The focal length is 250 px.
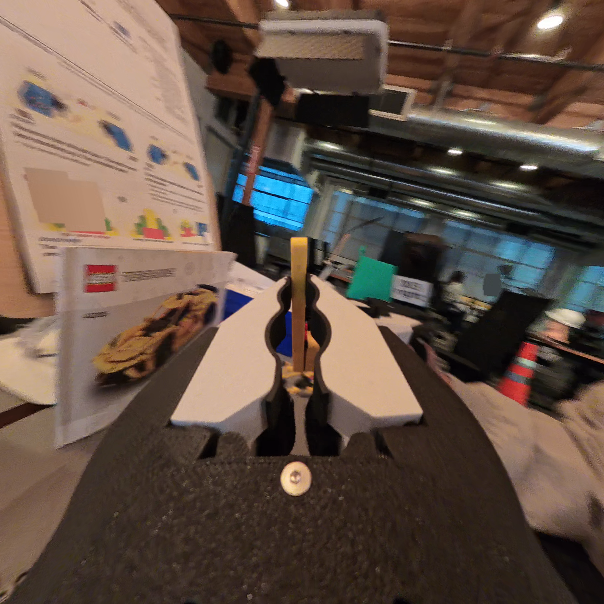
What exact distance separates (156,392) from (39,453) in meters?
0.277

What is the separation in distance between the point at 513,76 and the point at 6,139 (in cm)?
467.2

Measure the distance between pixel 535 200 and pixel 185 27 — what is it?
242.49 inches

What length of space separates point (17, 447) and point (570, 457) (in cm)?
58.3

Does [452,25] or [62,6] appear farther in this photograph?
[452,25]

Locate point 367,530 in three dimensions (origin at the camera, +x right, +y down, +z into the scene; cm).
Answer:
(1.1, 3.9, 4.3)

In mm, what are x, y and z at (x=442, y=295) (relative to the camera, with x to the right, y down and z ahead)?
(2750, -136, 4969)

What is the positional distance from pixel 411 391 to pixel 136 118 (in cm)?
44.9

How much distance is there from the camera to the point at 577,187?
4.132 m

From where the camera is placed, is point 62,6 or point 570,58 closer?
point 62,6

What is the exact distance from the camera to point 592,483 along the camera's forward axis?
0.282 metres

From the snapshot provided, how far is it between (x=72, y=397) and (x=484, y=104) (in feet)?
15.667

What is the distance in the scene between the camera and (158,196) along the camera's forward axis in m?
0.360

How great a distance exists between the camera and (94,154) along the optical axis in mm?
278

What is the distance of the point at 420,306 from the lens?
0.947 feet

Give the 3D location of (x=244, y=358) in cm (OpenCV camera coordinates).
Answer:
(-1.8, 1.8, 8.2)

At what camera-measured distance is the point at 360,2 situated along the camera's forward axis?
2.713 metres

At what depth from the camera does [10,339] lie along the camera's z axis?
352 millimetres

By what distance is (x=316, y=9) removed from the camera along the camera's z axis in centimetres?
293.5

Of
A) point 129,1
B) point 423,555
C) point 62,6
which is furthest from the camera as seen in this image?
point 129,1

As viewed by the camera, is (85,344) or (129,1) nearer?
(85,344)

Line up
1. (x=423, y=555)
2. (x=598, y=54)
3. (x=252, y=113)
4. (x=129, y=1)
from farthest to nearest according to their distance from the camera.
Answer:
(x=598, y=54) → (x=252, y=113) → (x=129, y=1) → (x=423, y=555)

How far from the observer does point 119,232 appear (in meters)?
0.300
